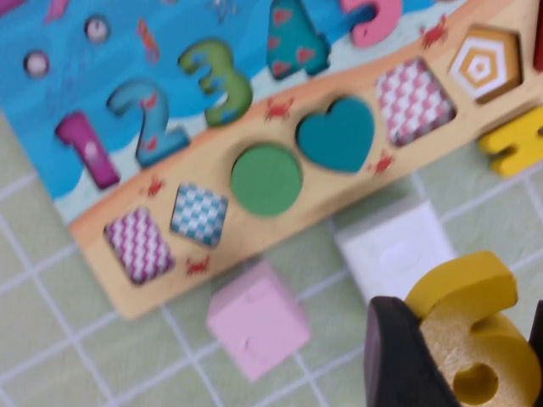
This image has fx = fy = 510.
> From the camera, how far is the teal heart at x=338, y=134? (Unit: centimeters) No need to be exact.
25 cm
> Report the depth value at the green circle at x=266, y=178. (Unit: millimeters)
250 mm
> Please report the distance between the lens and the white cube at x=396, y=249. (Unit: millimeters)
238 mm
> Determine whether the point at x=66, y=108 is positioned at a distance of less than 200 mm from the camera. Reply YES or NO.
NO
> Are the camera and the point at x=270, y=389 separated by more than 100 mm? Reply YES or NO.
YES
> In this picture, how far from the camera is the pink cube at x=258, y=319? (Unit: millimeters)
233 mm
